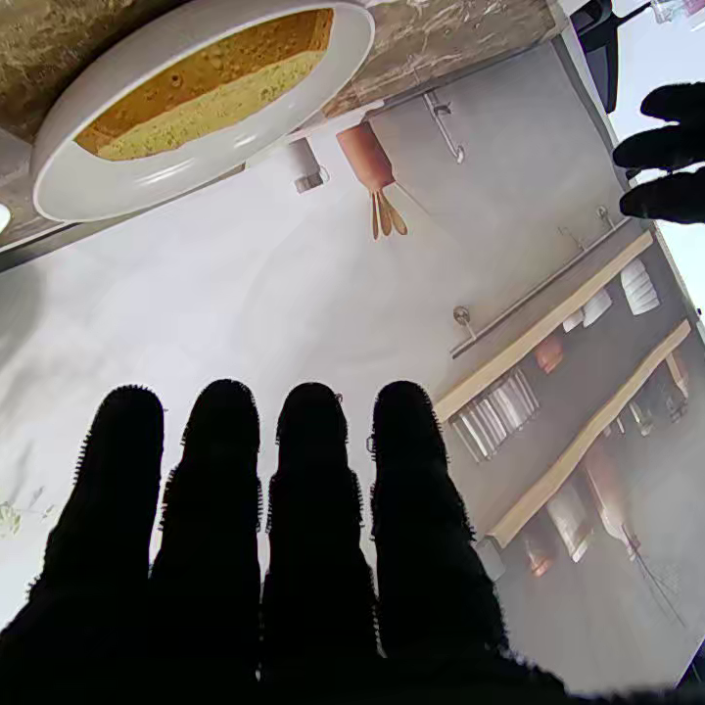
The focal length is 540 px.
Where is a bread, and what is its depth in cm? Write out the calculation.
Pixel: (220, 84)
Opposite edges: (89, 151), (330, 30)
Span in pixels = √((330 - 89)² + (151 - 30)²) = 270 px
Actual span ≈ 16.6 cm
Distance = focal length × actual span / span in pixels = 540 × 16.6 / 270 = 33.2 cm
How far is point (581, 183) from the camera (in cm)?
101.9
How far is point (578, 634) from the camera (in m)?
0.861
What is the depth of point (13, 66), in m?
0.249
